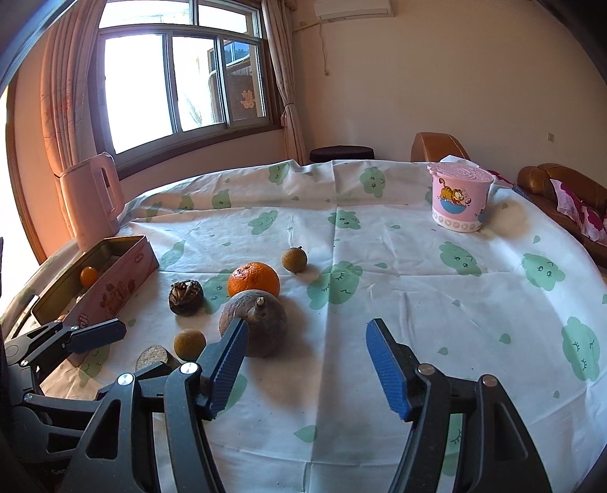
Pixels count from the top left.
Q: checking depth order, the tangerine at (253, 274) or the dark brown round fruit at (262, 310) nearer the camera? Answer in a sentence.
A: The dark brown round fruit sits closer.
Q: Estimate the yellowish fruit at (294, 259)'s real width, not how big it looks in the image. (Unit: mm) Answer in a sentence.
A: I'd say 26 millimeters.
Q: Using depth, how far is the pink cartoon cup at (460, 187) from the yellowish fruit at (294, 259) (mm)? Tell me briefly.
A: About 233 millimeters, straight-line.
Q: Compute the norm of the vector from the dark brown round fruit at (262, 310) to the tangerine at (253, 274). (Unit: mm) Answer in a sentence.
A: The distance is about 56 millimeters.
